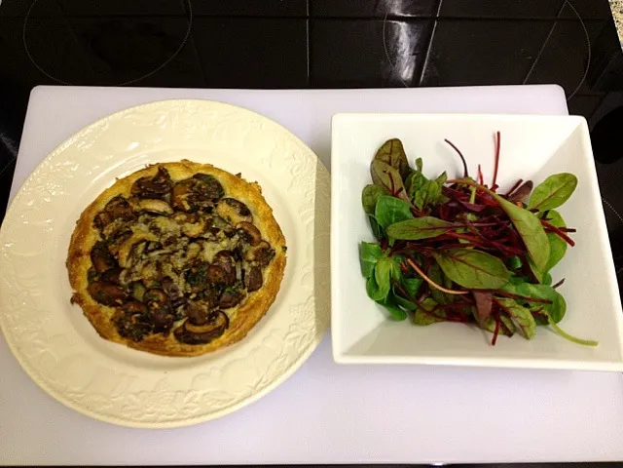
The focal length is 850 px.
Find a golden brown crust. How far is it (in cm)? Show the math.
Location: (236, 314)
Edge pixels: (70, 275), (284, 250)
Span in pixels = √((284 − 70)² + (275 − 250)²) = 215 px
Actual span ≈ 17.7 cm
Depth = focal length × actual span ÷ span in pixels = 850 × 17.7 ÷ 215 = 70.0 cm
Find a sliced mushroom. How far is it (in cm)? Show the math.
Location: (203, 330)
Edge pixels: (177, 338), (229, 321)
Span in pixels = √((229 − 177)² + (338 − 321)²) = 55 px
Actual span ≈ 4.3 cm
Depth = focal length × actual span ÷ span in pixels = 850 × 4.3 ÷ 55 = 66.5 cm
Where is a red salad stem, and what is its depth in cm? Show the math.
Location: (432, 282)
Edge pixels: (407, 262), (465, 293)
Span in pixels = √((465 − 407)² + (293 − 262)²) = 66 px
Actual span ≈ 5.1 cm
Depth = focal length × actual span ÷ span in pixels = 850 × 5.1 ÷ 66 = 65.7 cm
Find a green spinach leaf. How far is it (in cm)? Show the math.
Location: (528, 231)
Edge pixels: (494, 193), (546, 265)
Span in pixels = √((546 − 494)² + (265 − 193)²) = 89 px
Actual span ≈ 6.6 cm
Depth = focal length × actual span ÷ span in pixels = 850 × 6.6 ÷ 89 = 63.0 cm
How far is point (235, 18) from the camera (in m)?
0.921
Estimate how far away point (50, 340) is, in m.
0.663
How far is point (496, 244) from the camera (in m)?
0.636
